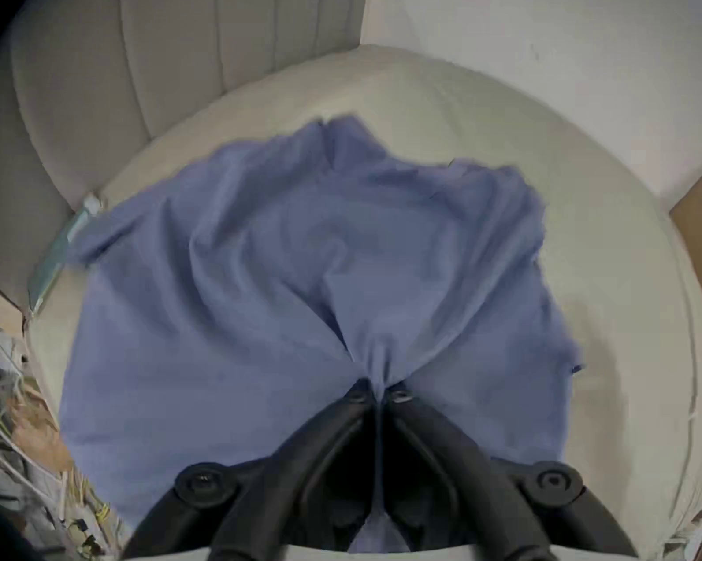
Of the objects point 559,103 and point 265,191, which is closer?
point 265,191

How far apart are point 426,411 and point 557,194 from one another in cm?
37.0

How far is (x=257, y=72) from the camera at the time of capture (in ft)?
1.240

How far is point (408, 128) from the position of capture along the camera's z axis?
289mm

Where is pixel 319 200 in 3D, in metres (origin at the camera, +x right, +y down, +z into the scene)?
(-0.026, -0.066, 0.198)

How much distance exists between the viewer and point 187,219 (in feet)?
0.572

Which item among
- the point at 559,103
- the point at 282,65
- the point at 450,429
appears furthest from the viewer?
the point at 559,103

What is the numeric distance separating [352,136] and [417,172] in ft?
0.245

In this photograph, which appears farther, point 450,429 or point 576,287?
point 576,287

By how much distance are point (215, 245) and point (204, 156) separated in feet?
0.520

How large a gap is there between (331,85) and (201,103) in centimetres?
23.4

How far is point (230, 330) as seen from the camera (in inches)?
5.94

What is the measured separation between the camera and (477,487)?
0.134 feet

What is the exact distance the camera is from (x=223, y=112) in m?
0.303

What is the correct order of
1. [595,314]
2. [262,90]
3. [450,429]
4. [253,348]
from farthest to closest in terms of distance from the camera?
[262,90] → [595,314] → [253,348] → [450,429]

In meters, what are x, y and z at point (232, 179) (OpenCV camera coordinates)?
(-0.095, -0.079, 0.175)

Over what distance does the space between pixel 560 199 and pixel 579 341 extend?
0.713 ft

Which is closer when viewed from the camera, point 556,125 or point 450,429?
point 450,429

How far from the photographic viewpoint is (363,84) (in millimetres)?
369

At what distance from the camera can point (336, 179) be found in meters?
0.212

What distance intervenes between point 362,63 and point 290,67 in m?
0.175

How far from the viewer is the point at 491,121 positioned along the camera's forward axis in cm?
35.1

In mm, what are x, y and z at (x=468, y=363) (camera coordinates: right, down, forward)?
(76, 55, 146)
